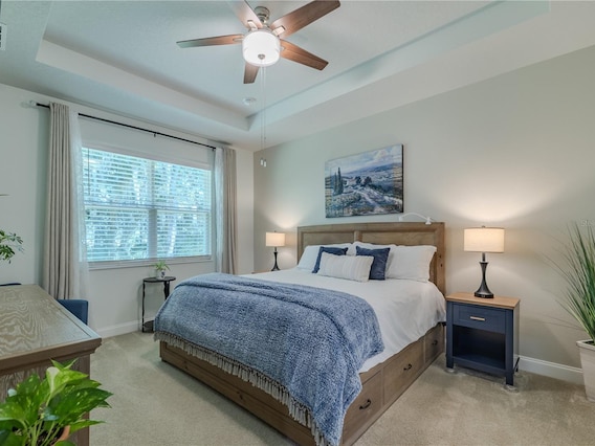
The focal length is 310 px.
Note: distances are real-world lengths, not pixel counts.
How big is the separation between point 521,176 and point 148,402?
3727mm

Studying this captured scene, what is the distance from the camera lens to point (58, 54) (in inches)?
107

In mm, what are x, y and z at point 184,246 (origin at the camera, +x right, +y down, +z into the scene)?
(-1706, 355, 4530)

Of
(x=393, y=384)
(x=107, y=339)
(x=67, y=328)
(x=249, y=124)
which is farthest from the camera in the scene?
(x=249, y=124)

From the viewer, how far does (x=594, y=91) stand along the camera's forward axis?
2.67 metres

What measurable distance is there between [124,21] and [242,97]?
158 centimetres

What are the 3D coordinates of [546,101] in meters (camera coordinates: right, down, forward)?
(2.23, -1.10, 2.87)

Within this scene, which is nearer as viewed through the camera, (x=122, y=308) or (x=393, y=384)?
(x=393, y=384)

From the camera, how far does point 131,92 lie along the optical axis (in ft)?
10.6

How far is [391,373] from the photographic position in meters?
2.25

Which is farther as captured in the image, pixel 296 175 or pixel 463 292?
pixel 296 175

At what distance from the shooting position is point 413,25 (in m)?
2.61

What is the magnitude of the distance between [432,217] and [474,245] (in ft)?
2.37

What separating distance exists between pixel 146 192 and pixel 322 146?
8.46 ft

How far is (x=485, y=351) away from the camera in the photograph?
3.00m

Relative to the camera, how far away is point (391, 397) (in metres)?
2.25

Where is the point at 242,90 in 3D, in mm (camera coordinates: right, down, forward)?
(-669, -1596, 3650)

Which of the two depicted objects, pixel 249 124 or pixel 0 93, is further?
pixel 249 124

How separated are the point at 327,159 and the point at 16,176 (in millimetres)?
3670

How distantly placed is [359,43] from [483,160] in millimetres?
1690

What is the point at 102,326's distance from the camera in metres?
3.61

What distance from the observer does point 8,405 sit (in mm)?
455

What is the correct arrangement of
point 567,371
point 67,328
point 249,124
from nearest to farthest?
point 67,328
point 567,371
point 249,124
